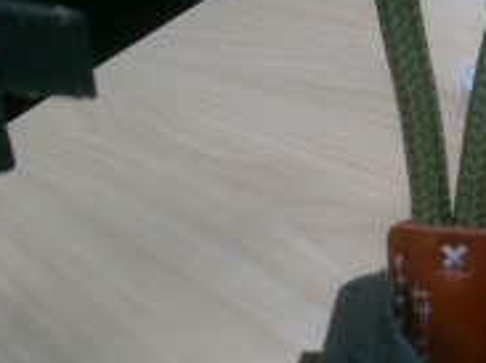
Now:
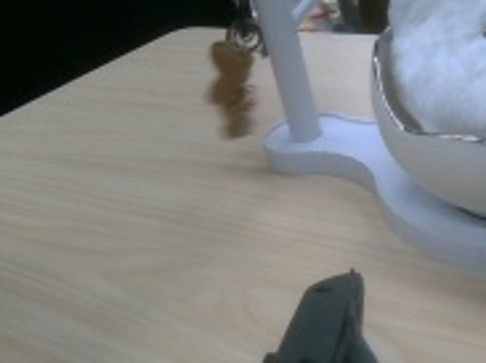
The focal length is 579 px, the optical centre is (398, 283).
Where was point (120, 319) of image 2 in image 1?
[322, 285]
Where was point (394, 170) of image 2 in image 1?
out of view
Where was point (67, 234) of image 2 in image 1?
[256, 172]
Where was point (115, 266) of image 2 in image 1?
[309, 218]
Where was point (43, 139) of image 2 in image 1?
[218, 50]
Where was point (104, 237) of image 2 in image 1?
[295, 181]
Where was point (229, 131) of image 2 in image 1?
hidden
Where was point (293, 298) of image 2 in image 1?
out of view
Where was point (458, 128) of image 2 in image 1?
out of view
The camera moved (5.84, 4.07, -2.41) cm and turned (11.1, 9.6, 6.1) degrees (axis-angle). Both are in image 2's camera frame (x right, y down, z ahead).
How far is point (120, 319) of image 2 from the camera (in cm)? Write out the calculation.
Same point in image 1: (322, 285)
Lens distortion: small
With the camera's turn undone = (322, 285) rotated by (-11.1, -9.6, -6.1) degrees = (224, 415)
Shift in x = 224 - 120 = 104 px
Pixels from centre = 224 - 398 = -174 px
Depth = (focal length * move right - pixels from centre * move ahead) / shift = (579 * 5.84 - (-174) * (-2.41)) / 104 = (3381.36 - 419.34) / 104 = 2962.02 / 104 = 28.5 cm
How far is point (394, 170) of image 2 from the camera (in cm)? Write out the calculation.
Same point in image 1: out of view, so can't triangulate
Depth by eye ~ 32.1 cm
